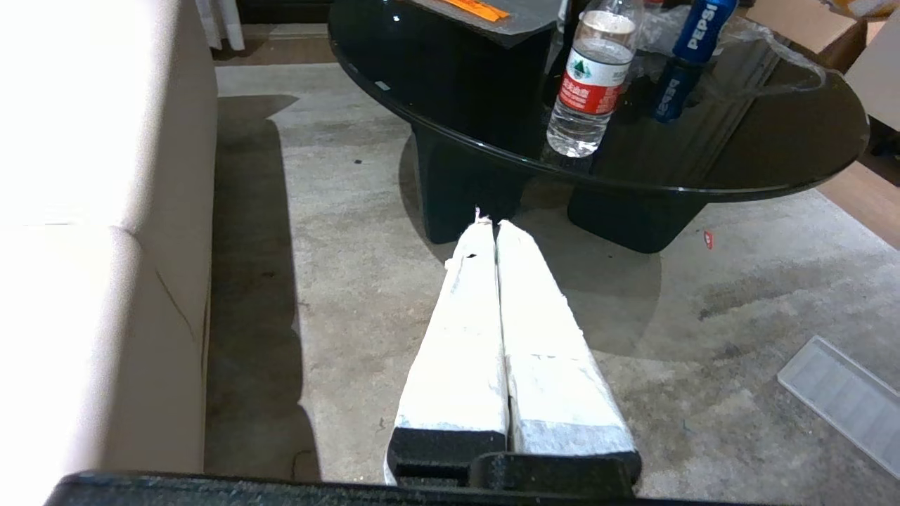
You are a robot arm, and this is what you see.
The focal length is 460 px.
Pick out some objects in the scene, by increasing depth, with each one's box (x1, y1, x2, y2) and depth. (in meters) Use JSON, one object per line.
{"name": "clear plastic water bottle", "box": [547, 0, 643, 157], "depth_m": 0.462}
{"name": "white sofa", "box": [0, 0, 217, 506], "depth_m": 0.508}
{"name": "blue Pepsi can", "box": [651, 58, 703, 123], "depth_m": 0.753}
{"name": "clear plastic bag", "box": [633, 6, 833, 99], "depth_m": 0.798}
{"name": "clear plastic tray", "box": [778, 336, 900, 479], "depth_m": 0.865}
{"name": "cardboard box", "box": [846, 10, 900, 131], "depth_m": 1.511}

